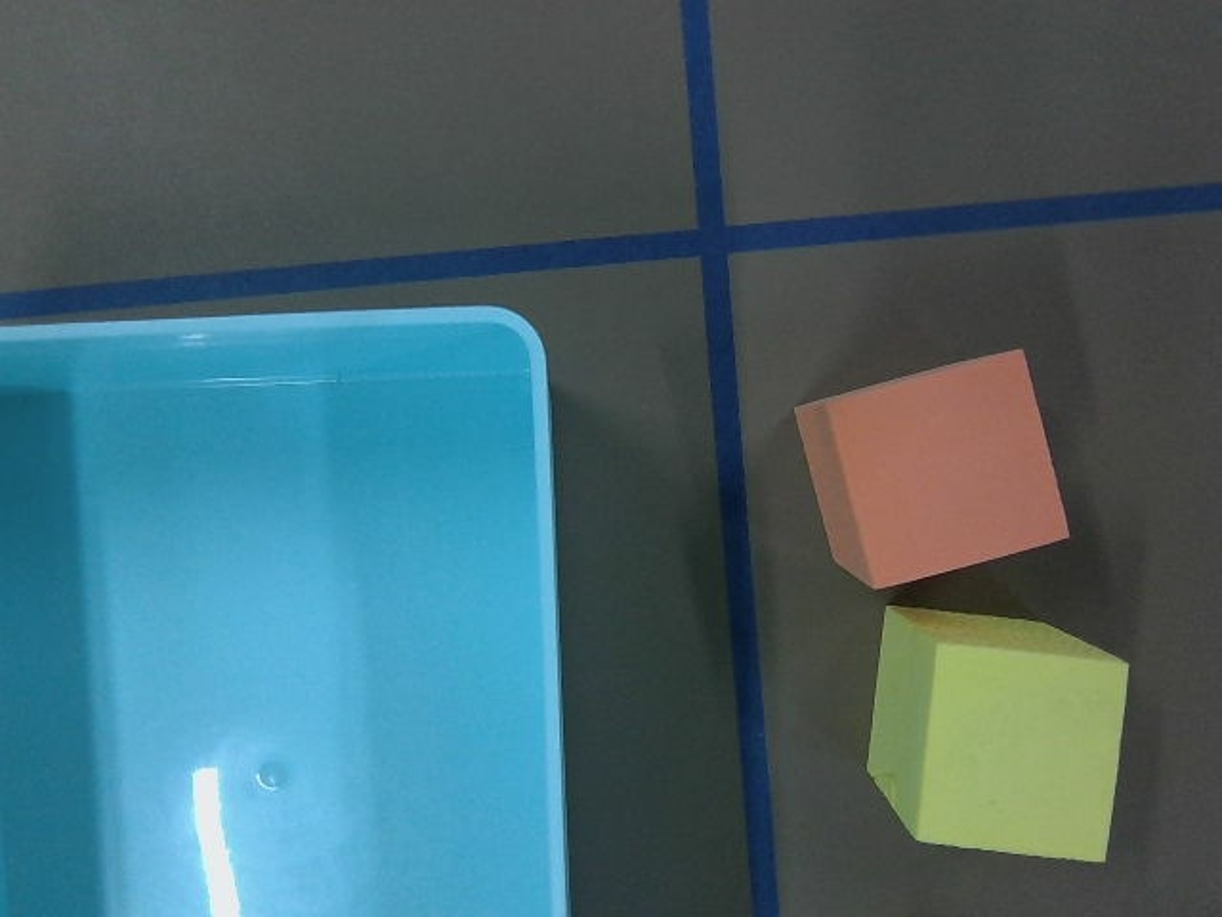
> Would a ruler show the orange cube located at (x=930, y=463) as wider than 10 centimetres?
Nope.
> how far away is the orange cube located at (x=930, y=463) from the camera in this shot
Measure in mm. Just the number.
273
